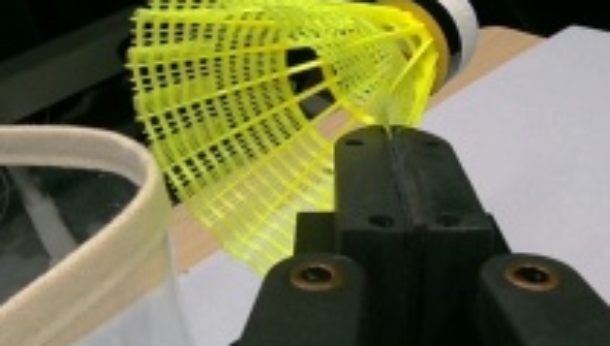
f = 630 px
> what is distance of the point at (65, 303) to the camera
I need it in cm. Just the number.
11.7
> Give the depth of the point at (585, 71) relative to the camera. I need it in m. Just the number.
0.487
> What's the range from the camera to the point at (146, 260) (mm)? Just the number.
129
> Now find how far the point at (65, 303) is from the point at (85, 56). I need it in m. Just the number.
1.676
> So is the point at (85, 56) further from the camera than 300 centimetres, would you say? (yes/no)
No
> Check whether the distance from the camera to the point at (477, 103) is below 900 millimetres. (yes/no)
Yes
